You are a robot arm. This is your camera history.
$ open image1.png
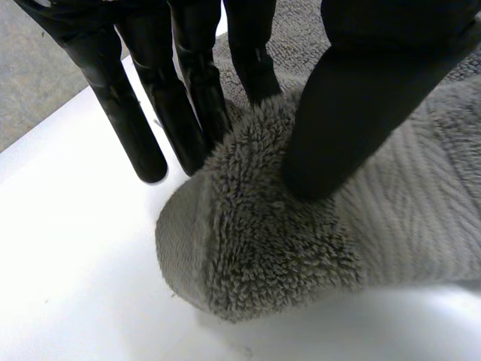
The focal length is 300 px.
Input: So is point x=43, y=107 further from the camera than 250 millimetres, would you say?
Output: Yes
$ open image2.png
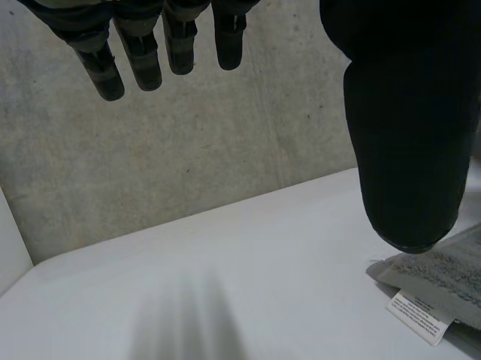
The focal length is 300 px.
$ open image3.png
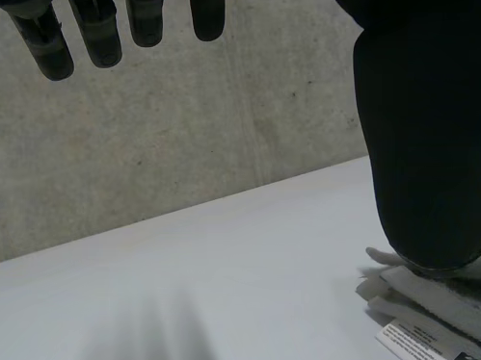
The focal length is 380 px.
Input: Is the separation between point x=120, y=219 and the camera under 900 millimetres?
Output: Yes
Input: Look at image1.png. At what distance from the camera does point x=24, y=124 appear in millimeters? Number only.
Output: 515
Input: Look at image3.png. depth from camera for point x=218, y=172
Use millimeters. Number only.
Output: 698
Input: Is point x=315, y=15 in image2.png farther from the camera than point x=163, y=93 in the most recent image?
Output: Yes
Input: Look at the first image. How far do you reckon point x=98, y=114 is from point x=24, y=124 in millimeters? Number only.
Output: 213
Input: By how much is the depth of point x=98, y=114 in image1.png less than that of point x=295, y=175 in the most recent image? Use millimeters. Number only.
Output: 338
